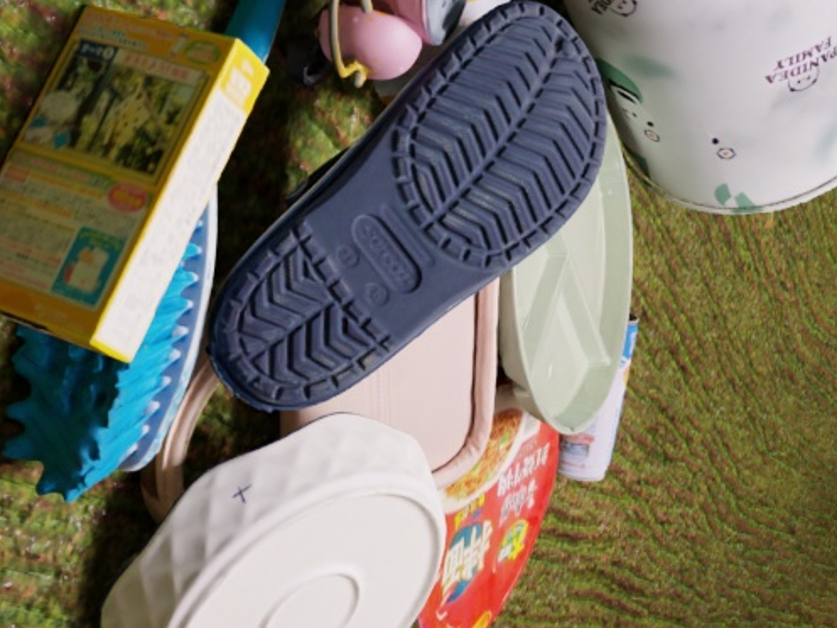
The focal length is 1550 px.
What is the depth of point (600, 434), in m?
1.22
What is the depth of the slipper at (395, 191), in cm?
78.9
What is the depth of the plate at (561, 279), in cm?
101.2
